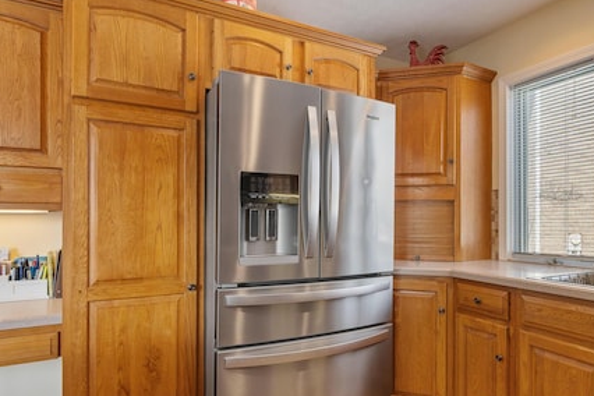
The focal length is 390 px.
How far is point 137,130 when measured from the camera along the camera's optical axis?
5.80ft

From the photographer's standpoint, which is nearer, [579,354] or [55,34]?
[579,354]

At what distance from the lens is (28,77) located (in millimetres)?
1866

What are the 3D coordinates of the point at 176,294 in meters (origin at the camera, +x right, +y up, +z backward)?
(-0.53, -0.44, -1.78)

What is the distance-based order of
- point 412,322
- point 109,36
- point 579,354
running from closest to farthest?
point 579,354 → point 109,36 → point 412,322

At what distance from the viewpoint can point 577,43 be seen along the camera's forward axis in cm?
216

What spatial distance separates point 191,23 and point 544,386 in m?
2.26

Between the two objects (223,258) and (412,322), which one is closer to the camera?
(223,258)

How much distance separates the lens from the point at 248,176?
1.78 meters

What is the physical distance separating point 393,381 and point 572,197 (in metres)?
1.53

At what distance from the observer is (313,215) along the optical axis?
1.77 metres

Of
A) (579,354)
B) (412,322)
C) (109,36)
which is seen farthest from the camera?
(412,322)

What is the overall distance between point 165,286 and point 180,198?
0.39 m

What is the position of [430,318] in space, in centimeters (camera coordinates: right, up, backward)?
(76, -68, -212)

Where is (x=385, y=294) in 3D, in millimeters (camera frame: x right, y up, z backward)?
(474, -518, -2022)

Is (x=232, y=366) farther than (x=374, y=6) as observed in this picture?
No

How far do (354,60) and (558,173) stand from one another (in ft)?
4.71

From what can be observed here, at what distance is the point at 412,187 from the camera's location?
8.47 ft

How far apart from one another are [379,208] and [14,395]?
2048 millimetres

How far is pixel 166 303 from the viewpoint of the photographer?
5.78 ft

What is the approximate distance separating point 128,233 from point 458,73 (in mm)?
2176

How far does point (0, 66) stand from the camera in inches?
71.9

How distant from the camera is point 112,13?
1.75 metres
